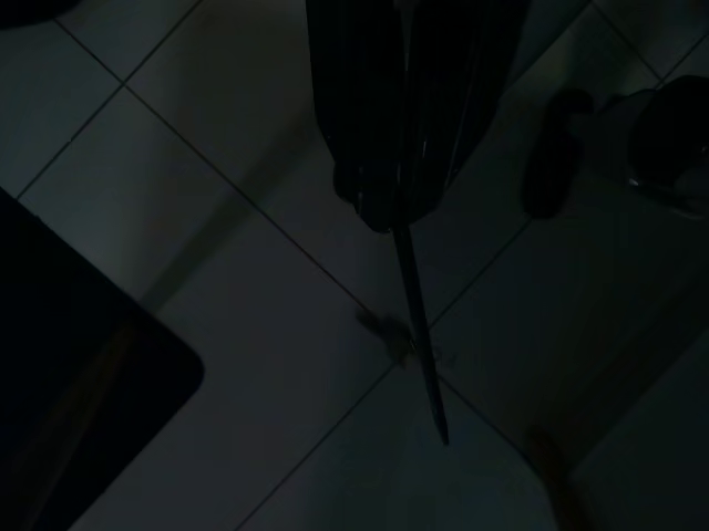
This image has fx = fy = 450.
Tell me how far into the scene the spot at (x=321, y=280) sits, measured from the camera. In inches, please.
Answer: Looks like 27.0 in.
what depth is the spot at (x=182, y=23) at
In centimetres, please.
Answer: It's roughly 63.6 cm from the lens.
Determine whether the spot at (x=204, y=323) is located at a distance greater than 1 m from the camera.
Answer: no
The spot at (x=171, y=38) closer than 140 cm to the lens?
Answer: yes
